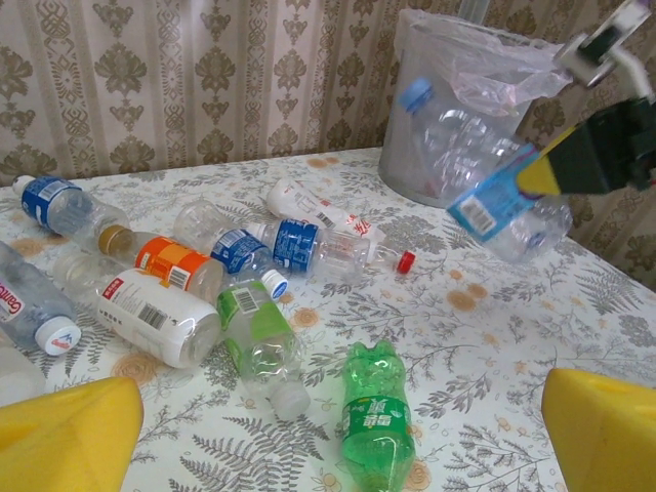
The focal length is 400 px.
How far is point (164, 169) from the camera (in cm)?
69.8
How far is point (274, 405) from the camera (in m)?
0.351
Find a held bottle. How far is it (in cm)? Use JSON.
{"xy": [497, 190], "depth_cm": 36.2}
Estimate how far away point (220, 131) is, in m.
0.718
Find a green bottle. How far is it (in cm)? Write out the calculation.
Position in the image: (377, 420)
Edges: (341, 416), (410, 416)
Apparent span = 410 - 341 = 69 px
Real span ≈ 5.8 cm
Distance = focal length * real span / apparent span = 400 * 5.8 / 69 = 33.6 cm
